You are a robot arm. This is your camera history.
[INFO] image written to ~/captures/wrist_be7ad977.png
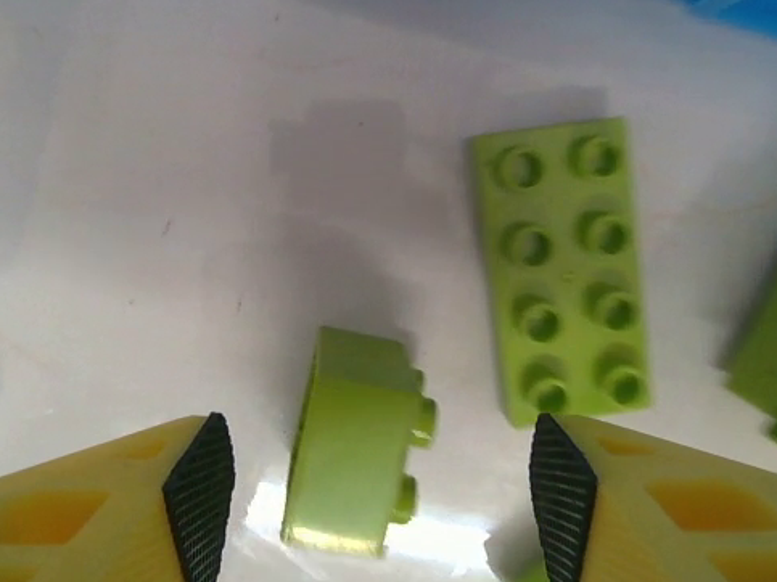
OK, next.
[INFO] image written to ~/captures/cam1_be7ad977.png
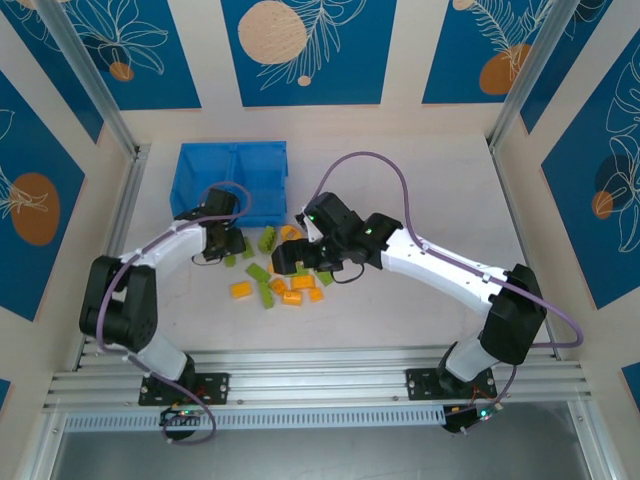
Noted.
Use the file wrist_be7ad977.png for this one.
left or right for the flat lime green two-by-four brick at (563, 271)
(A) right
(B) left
(A)
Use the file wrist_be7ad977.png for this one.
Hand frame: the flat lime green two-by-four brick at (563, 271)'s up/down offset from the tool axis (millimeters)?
Up by 3 mm.
